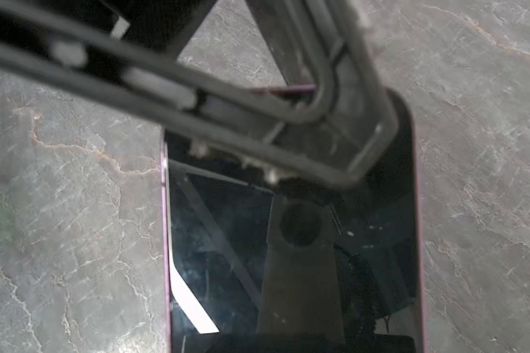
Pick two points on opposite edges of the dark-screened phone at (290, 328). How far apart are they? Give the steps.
True size ≈ 6.8 cm
Edge pixels: (170, 332), (422, 325)
Apparent size = sqrt((422 - 170)^2 + (332 - 325)^2) = 252 px
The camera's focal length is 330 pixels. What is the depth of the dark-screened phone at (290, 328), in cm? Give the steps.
Depth = focal length * true size / apparent size = 330 * 6.8 / 252 = 8.9 cm
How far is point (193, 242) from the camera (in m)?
0.091
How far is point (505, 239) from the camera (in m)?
0.302
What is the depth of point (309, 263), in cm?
9.1
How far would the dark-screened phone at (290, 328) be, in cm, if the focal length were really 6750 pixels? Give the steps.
Depth = focal length * true size / apparent size = 6750 * 6.8 / 252 = 182.1 cm
